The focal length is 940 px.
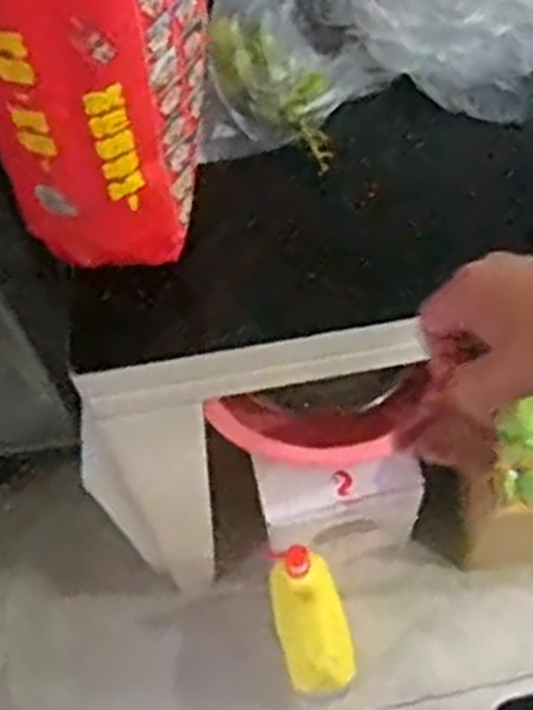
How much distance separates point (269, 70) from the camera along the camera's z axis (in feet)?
2.861

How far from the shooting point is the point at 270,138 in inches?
34.71

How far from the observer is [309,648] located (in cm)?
120.1

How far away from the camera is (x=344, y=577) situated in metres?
1.451

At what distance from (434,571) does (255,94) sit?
88.8 cm

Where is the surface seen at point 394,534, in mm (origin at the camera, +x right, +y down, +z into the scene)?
(203, 280, 1496)

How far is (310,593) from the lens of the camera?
1.229m

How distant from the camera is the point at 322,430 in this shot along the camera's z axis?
1174 mm

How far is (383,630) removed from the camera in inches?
56.95

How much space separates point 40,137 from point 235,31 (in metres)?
0.269

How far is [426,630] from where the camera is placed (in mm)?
1442

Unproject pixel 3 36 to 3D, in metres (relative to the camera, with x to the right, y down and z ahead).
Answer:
(-0.173, -0.211, 0.625)

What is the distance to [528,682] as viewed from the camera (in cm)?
136.9

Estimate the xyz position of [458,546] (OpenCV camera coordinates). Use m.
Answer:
(0.309, 0.305, 1.513)

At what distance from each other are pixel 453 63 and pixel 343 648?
750 mm

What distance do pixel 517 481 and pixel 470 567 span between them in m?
0.444

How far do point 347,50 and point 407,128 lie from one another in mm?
99

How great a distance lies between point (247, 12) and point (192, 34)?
18.8cm
